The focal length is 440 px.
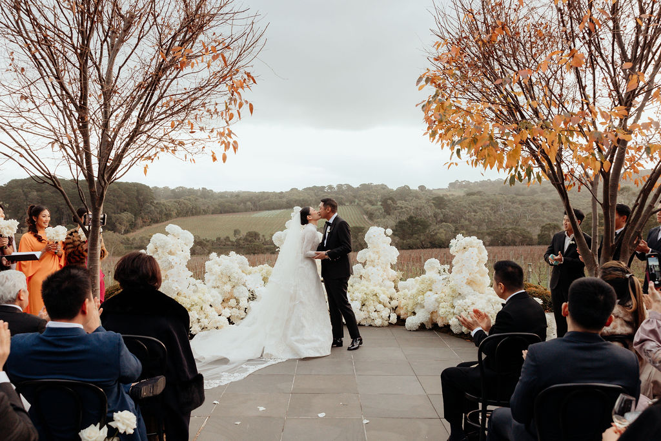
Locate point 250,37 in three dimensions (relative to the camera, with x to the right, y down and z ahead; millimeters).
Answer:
(-770, -1751, 4195)

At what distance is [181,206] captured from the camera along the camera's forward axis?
38.6ft

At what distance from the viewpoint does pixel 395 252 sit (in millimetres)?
7922

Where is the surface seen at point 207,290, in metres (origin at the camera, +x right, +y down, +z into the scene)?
(-1.85, 1.06, 6.57)

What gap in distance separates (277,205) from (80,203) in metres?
4.92

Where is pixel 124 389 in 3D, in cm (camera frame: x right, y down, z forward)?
(-120, 98, 255)

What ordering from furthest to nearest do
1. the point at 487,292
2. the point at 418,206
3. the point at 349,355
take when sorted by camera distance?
1. the point at 418,206
2. the point at 487,292
3. the point at 349,355

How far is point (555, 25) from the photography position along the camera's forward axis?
4234 mm

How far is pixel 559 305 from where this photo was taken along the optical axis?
5.16m

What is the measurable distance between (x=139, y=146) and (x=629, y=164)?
15.4ft

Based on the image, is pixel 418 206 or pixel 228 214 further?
pixel 418 206

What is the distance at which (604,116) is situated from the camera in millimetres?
2969

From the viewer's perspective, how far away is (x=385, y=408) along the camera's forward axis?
12.4 ft

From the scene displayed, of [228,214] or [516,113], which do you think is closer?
[516,113]

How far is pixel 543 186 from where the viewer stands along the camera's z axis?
20.4 m

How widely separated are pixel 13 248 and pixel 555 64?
240 inches

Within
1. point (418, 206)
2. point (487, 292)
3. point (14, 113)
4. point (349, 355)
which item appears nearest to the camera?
point (14, 113)

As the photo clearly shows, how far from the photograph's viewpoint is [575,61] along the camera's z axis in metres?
3.03

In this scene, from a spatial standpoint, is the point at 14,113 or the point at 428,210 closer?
the point at 14,113

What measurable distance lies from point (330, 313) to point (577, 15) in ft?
13.8

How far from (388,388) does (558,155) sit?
106 inches

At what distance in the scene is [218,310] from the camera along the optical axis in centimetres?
663

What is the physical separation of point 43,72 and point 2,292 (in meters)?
1.99
